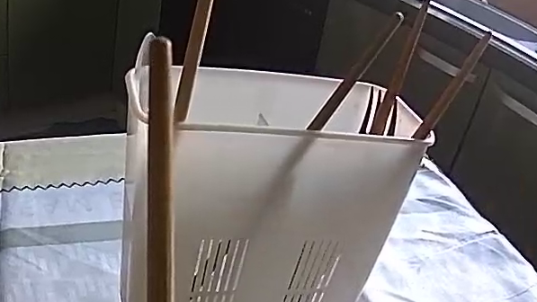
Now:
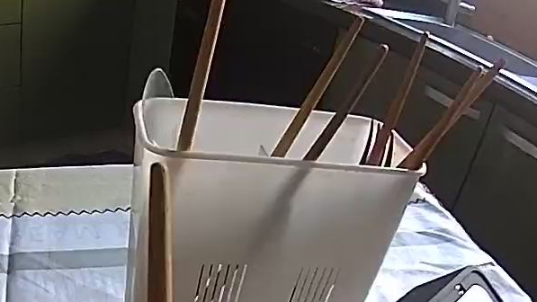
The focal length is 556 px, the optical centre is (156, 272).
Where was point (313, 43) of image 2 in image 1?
[306, 6]
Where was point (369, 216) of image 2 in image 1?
[374, 186]
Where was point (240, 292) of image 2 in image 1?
[242, 267]
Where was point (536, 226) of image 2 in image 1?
[534, 191]
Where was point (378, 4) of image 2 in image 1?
out of view
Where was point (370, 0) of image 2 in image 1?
out of view
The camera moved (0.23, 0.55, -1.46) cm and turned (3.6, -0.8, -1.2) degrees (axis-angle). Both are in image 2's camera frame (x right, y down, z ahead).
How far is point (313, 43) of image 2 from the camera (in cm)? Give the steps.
Same point in image 1: (306, 6)
Lens distortion: too large to triangulate
Depth by eye ≈ 116.2 cm
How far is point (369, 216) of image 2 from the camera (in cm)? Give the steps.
Same point in image 1: (374, 186)
Lens distortion: too large to triangulate
Depth by eye ≈ 26.5 cm
